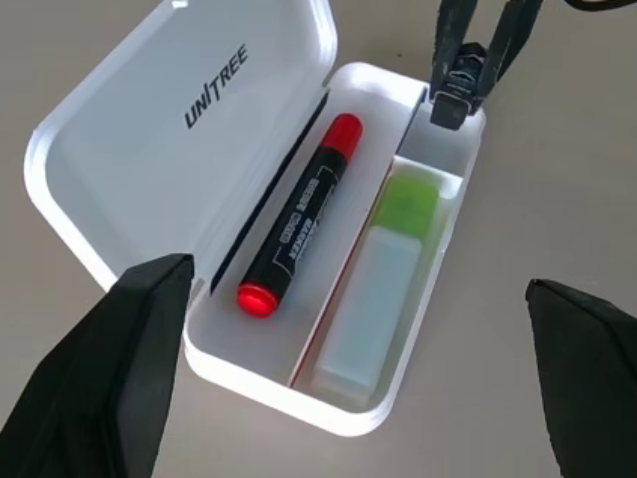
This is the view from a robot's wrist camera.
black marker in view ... yep
